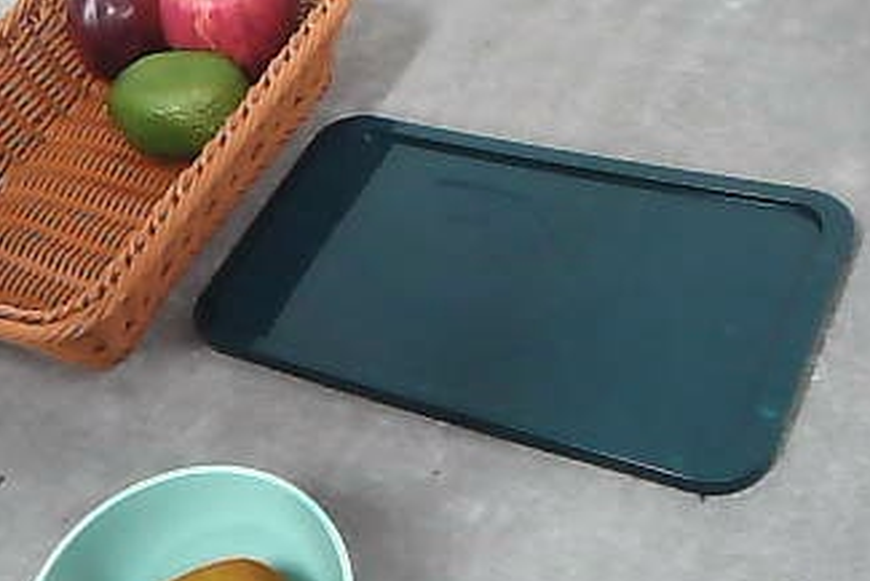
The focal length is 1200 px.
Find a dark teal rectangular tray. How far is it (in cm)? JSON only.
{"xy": [526, 295], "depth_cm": 53.8}
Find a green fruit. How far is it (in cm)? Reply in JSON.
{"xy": [178, 100], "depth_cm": 60.0}
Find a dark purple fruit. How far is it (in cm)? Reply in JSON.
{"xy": [113, 17], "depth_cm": 64.6}
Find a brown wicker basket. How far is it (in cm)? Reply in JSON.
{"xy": [17, 210], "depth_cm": 64.6}
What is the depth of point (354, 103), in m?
0.656
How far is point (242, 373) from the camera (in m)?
0.550
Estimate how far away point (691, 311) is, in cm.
51.0
